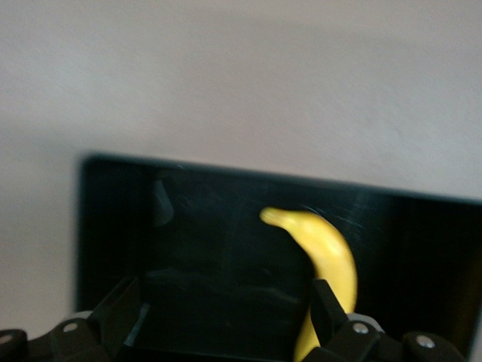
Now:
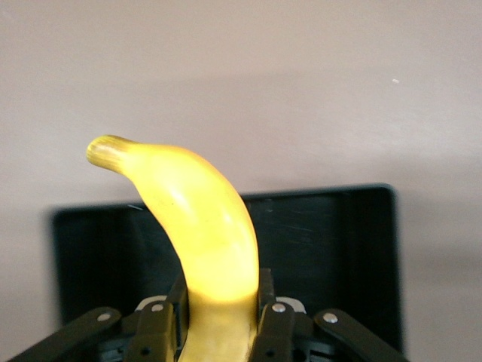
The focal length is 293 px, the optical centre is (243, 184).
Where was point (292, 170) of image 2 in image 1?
[360, 155]
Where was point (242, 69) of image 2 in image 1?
[331, 18]
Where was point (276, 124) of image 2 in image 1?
[355, 98]
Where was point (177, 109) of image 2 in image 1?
[241, 52]
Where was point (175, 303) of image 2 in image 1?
on the gripper
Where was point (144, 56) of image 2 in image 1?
out of view
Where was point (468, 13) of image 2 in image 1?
out of view
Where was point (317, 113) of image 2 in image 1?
[405, 95]
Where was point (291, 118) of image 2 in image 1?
[374, 94]
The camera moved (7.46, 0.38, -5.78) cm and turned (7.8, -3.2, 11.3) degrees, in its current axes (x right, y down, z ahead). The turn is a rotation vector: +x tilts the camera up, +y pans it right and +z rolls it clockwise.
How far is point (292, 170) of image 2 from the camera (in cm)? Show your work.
Match in image 1: (360, 155)
Lens distortion: small
Without the rotation = (360, 155) rotated by (-7.8, 3.2, -11.3) degrees = (374, 170)
Disparity in x = 374 - 292 = 82 px
Pixels from centre = 374 - 243 = 131 px
Depth = (focal length × move right - pixels from centre × move ahead) / disparity = (293 × 7.46 - 131 × (-5.78)) / 82 = (2185.78 - (-757.18)) / 82 = 2942.96 / 82 = 35.9 cm
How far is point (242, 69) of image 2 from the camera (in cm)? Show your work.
Match in image 1: (331, 18)
Lens distortion: small
Without the rotation = (331, 18) rotated by (-7.8, 3.2, -11.3) degrees = (314, 51)
Disparity in x = 314 - 242 = 72 px
Pixels from centre = 314 - 243 = 71 px
Depth = (focal length × move right - pixels from centre × move ahead) / disparity = (293 × 7.46 - 71 × (-5.78)) / 72 = (2185.78 - (-410.38)) / 72 = 2596.16 / 72 = 36.1 cm
